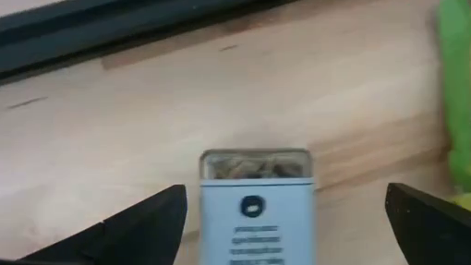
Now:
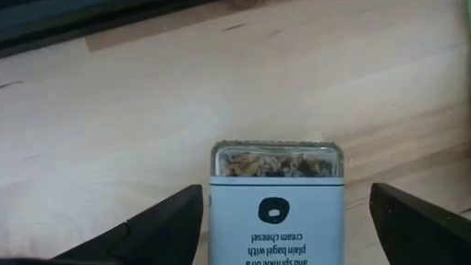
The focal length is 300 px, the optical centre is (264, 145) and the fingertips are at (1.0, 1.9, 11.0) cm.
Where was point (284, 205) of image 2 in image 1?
[262, 202]
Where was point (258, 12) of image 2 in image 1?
[249, 35]
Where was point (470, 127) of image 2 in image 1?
[437, 135]
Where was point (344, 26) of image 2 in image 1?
[327, 46]
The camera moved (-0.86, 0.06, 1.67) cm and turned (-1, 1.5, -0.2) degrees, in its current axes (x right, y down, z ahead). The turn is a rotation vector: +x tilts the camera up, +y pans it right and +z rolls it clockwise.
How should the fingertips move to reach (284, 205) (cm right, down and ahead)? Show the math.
Same point in image 1: (262, 202)
Lens distortion: small
Without the rotation = (262, 202) rotated by (1, -1.5, 0.2) degrees = (254, 197)
Parallax in x = 254 - 284 = -30 px
Pixels from centre = 254 - 264 = -10 px
Depth = (focal length * move right - pixels from centre * move ahead) / parallax = (300 * (-0.86) - (-10) * 1.67) / (-30) = (-258 - (-16.7)) / (-30) = -241.3 / (-30) = 8.0 cm
Right of the camera = (x - centre x) * depth / focal length = (284 - 264) * 8.0 / 300 = 0.5 cm
Down from the camera = (y - centre y) * depth / focal length = (205 - 145) * 8.0 / 300 = 1.6 cm
From the fingertips = (right, down, depth) - fingertips = (0.5, 1.6, 8.0) - (1.0, 1.9, 11.0) = (-0.5, -0.3, -3.0) cm
Between the fingers? maybe
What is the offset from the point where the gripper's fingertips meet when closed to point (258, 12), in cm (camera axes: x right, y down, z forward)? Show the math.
Same point in image 1: (249, 35)
Lens distortion: small
Without the rotation = (249, 35) rotated by (1, -1.5, 0.2) degrees = (241, 29)
Parallax in x = 241 - 258 = -17 px
Pixels from centre = 241 - 264 = -23 px
Depth = (focal length * move right - pixels from centre * move ahead) / parallax = (300 * (-0.86) - (-23) * 1.67) / (-17) = (-258 - (-38.41)) / (-17) = -219.59 / (-17) = 12.9 cm
Right of the camera = (x - centre x) * depth / focal length = (258 - 264) * 12.9 / 300 = -0.3 cm
Down from the camera = (y - centre y) * depth / focal length = (12 - 145) * 12.9 / 300 = -5.7 cm
From the fingertips = (right, down, depth) - fingertips = (-0.3, -5.7, 12.9) - (1.0, 1.9, 11.0) = (-1.3, -7.6, 1.9) cm
Between the fingers? no
